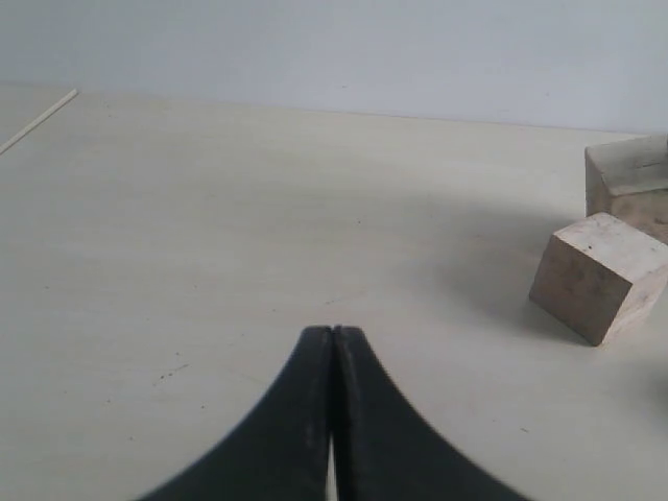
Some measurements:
What depth would a depth sensor at the camera report for pixel [55, 399] (centimeters)? Tell me briefly.
From the lens, pixel [55, 399] is about 30.8 cm away.

What's the distance from my viewpoint to pixel [281, 28] (centimeters)? Tell me briefly.
Pixel [281, 28] sits 62.6 cm from the camera.

depth of pixel [628, 207]
Use centimeters. Tell me briefly.
Looking through the camera, pixel [628, 207] is about 37.9 cm away.

For this image, determine the depth of pixel [200, 254]. Use centimeters. Tell me briefly.
The depth of pixel [200, 254] is 42.3 cm.

